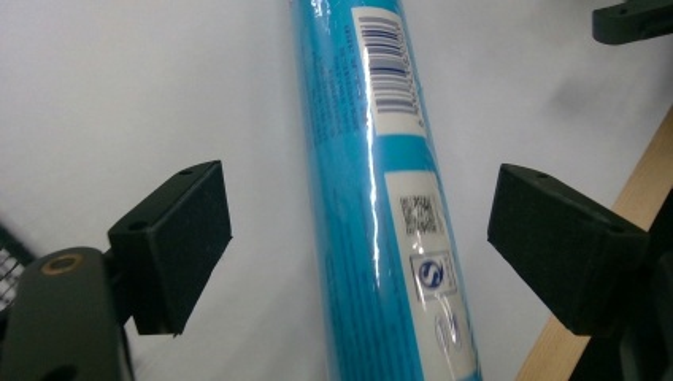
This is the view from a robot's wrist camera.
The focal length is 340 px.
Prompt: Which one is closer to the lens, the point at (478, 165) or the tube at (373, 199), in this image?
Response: tube at (373, 199)

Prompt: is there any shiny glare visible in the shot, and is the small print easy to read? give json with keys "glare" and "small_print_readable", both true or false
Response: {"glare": true, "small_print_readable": false}

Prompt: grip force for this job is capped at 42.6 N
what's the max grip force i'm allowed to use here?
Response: 42.6 N

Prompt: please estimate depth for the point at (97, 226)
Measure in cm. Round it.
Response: 18

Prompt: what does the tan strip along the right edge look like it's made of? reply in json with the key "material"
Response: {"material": "wood"}

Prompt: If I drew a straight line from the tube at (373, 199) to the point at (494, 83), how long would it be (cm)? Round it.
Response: 13

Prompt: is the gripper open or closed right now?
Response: open

